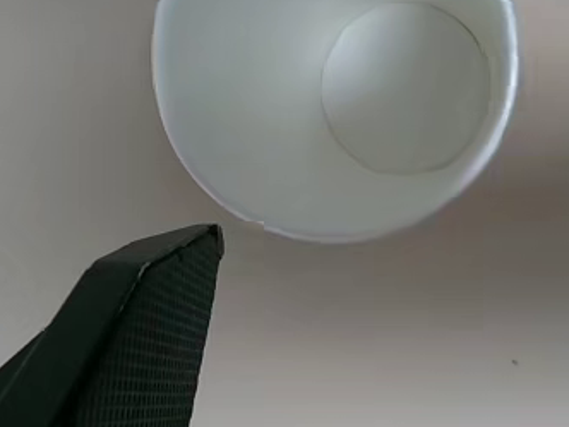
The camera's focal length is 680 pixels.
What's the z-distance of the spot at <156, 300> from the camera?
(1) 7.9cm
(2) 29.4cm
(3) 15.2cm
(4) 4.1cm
(1)
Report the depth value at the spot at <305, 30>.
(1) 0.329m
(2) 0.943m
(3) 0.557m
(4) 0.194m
(4)
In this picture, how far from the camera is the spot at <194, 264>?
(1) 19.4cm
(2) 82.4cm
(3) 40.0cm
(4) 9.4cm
(4)
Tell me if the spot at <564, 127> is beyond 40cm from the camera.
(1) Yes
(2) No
(2)
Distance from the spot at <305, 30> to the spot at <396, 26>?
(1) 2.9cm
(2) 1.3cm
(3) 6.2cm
(1)
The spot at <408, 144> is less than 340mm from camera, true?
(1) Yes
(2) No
(1)
